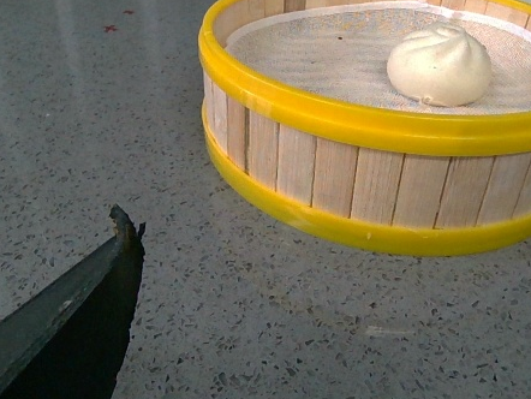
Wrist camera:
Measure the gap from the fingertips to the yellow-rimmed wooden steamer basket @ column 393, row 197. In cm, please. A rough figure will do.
10 centimeters
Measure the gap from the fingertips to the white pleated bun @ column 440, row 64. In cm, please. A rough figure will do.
18 centimeters
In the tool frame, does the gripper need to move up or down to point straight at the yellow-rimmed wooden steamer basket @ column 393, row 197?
down
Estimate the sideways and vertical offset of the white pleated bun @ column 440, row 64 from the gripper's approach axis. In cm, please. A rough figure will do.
7 centimeters right / 2 centimeters down
